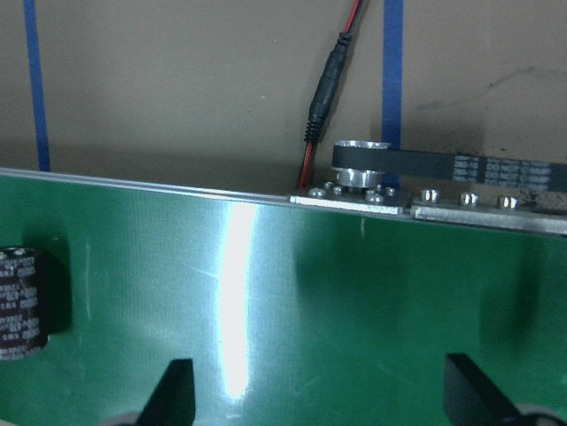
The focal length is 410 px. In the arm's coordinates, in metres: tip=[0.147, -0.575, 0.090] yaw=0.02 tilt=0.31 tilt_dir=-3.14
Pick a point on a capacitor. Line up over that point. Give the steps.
Capacitor: at (19, 303)
Going straight down, the gripper lands at: (328, 342)
Gap right in the image ≈ -0.154 m
Gap up in the image ≈ 0.012 m
Image right, in the arm's axes = (cos(yaw), sin(yaw)) = (cos(0.02), sin(0.02)) = (1.000, 0.020)
Image up, in the arm's axes = (-sin(yaw), cos(yaw)) = (-0.020, 1.000)
Move = gap right × image right + gap up × image up = -0.154 × (1.000, 0.020) + 0.012 × (-0.020, 1.000) = (-0.154, 0.009) m
Target = tip + move = (0.147, -0.575) + (-0.154, 0.009) = (-0.007, -0.566) m
Length of the move = √((-0.154)² + 0.009²) = 0.154 m
Lined up before moving (within 0.02 m)? 0.154 ≥ 0.02, so no
